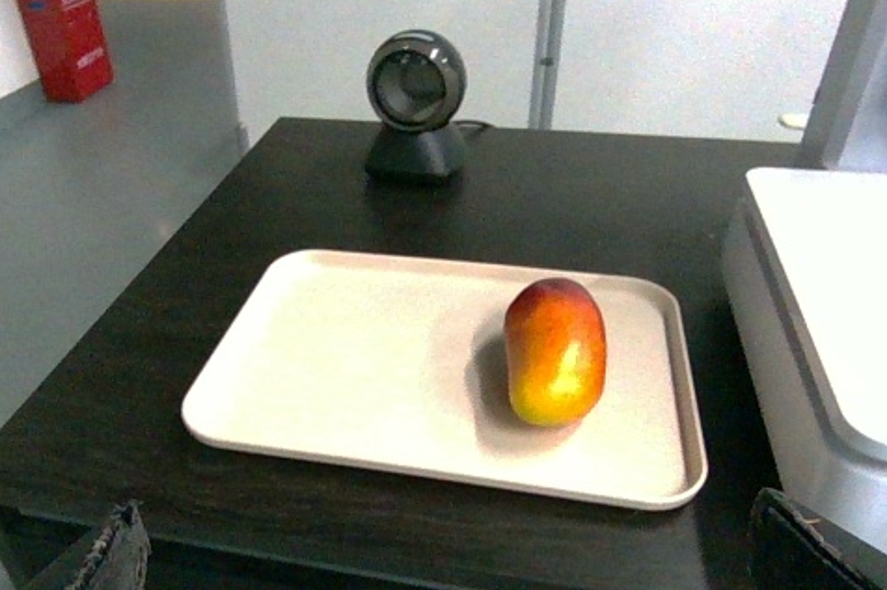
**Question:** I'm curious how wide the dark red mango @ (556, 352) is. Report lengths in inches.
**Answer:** 2.2 inches

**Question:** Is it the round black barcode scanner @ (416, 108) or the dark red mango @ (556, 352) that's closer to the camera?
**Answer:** the dark red mango

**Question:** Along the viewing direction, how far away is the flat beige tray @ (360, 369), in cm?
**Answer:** 49.7 centimeters

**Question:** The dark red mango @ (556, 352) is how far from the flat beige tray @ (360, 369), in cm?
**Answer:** 13.4 centimeters

